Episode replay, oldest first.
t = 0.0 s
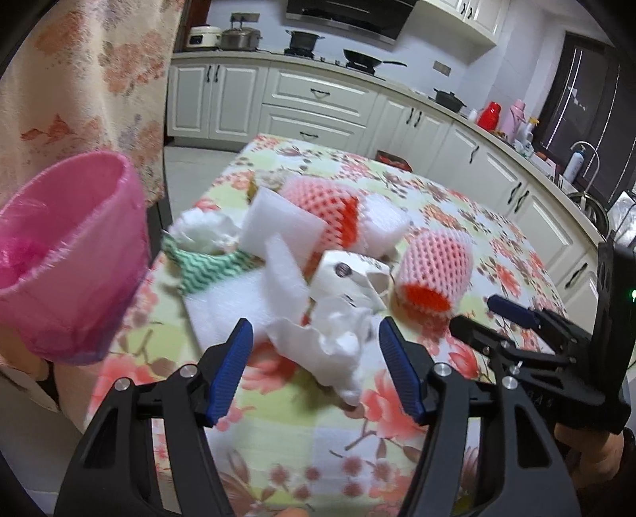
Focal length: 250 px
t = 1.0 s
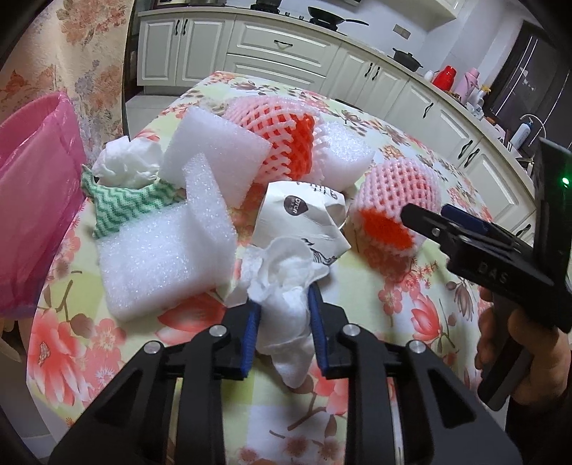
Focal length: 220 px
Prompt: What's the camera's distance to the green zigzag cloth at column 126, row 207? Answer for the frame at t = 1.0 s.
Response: 0.12 meters

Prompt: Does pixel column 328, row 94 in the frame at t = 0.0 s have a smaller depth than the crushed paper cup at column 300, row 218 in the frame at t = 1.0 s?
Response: no

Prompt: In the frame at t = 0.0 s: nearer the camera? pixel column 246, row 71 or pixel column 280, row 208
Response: pixel column 280, row 208

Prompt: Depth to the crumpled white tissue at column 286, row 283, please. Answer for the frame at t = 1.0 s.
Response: 0.11 meters

